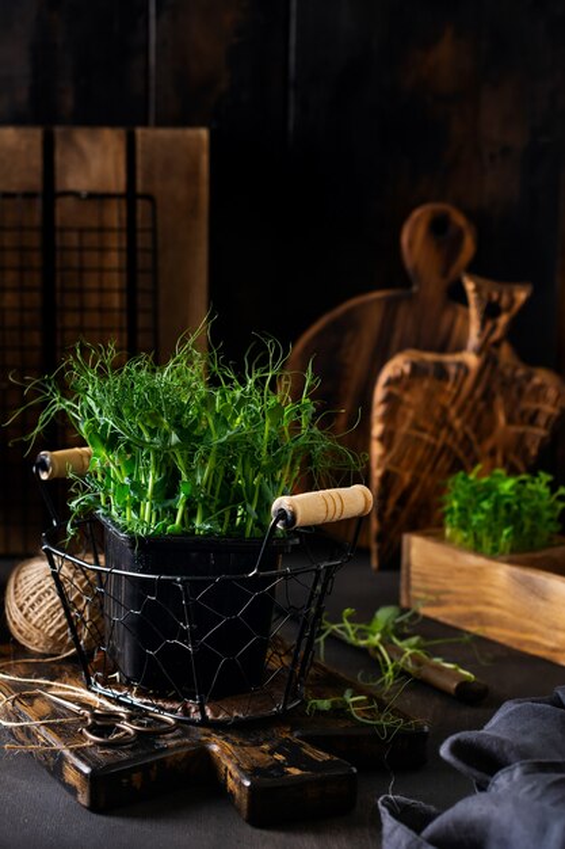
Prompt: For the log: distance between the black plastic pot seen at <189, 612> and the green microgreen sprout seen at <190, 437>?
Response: 0.1 m

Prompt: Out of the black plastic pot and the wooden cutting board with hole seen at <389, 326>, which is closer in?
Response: the black plastic pot

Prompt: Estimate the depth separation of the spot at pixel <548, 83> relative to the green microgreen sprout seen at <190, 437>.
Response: 0.5 m

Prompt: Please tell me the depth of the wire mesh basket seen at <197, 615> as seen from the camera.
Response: 1.0 m

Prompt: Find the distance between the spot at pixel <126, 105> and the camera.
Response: 1.6 m

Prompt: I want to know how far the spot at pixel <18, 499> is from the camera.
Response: 1.6 m

